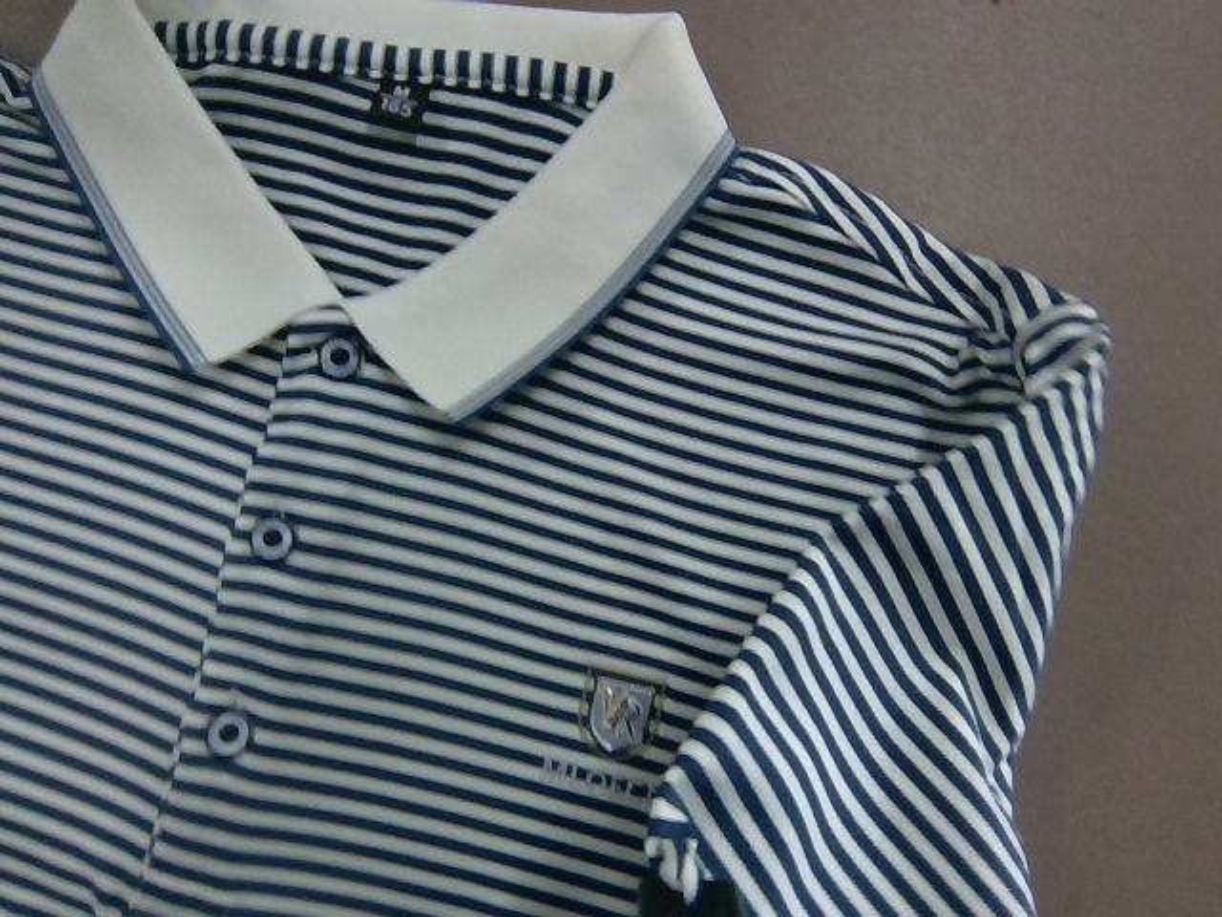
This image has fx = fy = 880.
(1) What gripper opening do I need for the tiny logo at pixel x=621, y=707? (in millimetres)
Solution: 20mm
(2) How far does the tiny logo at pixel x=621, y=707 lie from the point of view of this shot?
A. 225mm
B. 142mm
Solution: A
